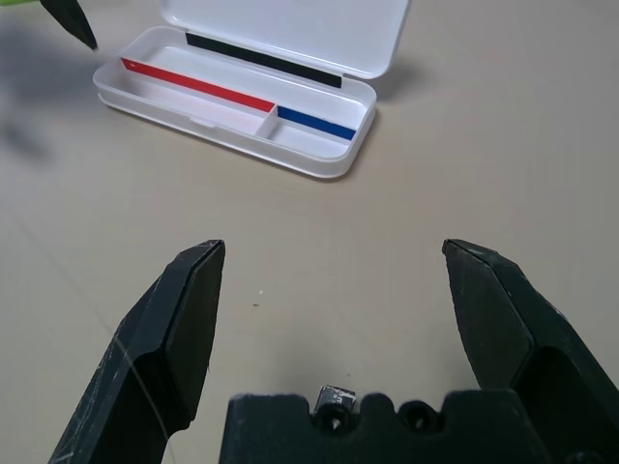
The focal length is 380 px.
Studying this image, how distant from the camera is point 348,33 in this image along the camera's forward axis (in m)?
0.273

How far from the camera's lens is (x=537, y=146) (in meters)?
0.268

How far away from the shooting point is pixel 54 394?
169mm

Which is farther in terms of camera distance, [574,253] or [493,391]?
[574,253]

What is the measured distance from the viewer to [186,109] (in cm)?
27.2

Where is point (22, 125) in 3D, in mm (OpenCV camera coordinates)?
(-194, -73, 261)

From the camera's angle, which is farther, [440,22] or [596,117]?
[440,22]

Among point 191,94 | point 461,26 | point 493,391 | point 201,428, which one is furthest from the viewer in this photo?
point 461,26

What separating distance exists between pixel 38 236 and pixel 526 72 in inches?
14.88

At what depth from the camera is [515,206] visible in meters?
0.238

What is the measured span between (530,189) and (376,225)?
10.8 cm

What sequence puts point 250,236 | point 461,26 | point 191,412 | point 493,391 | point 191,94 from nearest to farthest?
point 493,391, point 191,412, point 250,236, point 191,94, point 461,26

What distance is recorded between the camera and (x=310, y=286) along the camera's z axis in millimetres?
204

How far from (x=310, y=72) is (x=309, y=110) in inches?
1.49

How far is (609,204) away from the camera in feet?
0.791

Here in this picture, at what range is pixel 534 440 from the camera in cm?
5.4

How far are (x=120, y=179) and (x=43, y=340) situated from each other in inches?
3.99

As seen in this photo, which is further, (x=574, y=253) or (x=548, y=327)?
(x=574, y=253)

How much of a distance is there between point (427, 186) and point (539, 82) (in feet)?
0.523

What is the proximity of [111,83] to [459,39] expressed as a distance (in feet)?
0.971

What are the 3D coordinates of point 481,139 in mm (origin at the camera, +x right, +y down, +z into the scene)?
(126, -65, 270)

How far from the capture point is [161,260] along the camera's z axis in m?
0.207

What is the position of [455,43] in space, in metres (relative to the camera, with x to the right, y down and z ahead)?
(0.134, -0.166, 0.334)
